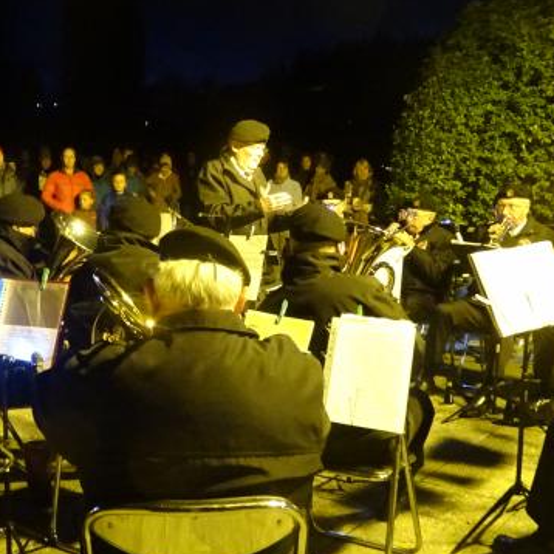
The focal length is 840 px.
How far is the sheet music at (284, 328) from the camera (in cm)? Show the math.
Endpoints: (244, 321), (311, 337)
Real span ≈ 30.9 cm
Span in pixels = √((311 - 244)² + (337 - 321)²) = 69 px
Distance = focal length · real span / span in pixels = 840 · 30.9 / 69 = 376.2 cm
